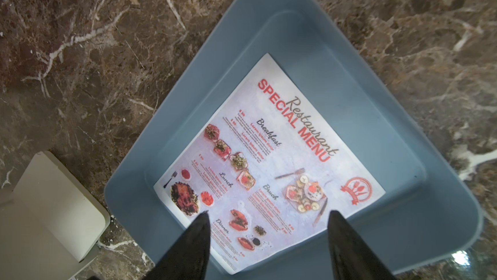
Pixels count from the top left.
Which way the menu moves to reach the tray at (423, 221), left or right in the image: right.
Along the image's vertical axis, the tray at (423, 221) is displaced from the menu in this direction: down.
